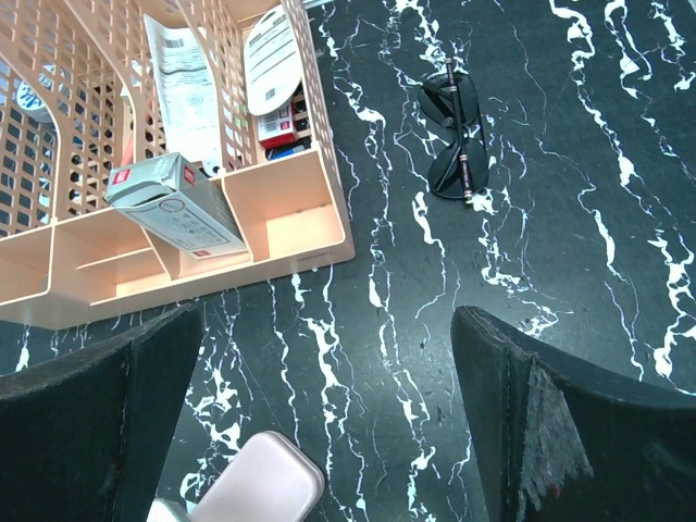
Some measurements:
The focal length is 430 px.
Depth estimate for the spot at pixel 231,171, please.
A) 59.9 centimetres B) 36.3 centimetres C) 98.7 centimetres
B) 36.3 centimetres
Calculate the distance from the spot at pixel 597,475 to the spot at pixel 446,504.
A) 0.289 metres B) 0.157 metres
A) 0.289 metres
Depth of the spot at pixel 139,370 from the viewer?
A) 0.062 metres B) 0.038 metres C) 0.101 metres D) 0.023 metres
C) 0.101 metres
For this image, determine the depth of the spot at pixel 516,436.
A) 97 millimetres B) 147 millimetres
A) 97 millimetres
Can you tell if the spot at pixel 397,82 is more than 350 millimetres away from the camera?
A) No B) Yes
B) Yes
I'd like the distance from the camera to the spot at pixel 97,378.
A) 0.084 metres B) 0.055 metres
A) 0.084 metres
